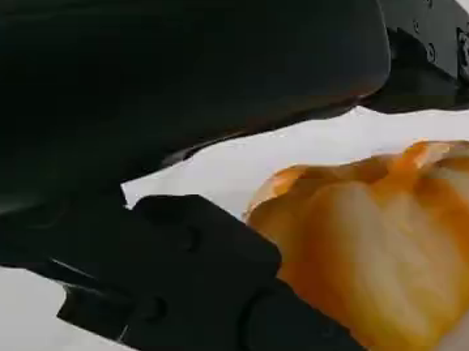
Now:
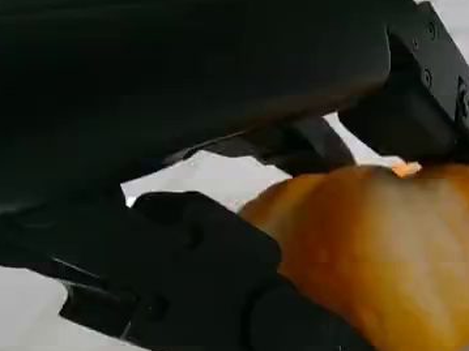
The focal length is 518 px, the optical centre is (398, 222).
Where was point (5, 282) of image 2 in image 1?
[24, 293]
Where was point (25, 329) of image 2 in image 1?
[51, 336]
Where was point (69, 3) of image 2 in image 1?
on the gripper
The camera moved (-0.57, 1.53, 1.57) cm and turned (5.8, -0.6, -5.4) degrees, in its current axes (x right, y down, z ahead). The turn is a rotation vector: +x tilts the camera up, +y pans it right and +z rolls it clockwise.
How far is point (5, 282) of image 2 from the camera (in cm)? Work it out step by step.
Same point in image 1: (24, 293)
Lens distortion: too large to triangulate
Depth by eye ≈ 22.9 cm
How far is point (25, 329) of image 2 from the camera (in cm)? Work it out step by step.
Same point in image 1: (51, 336)
Lens distortion: too large to triangulate
Depth by eye ≈ 20.2 cm
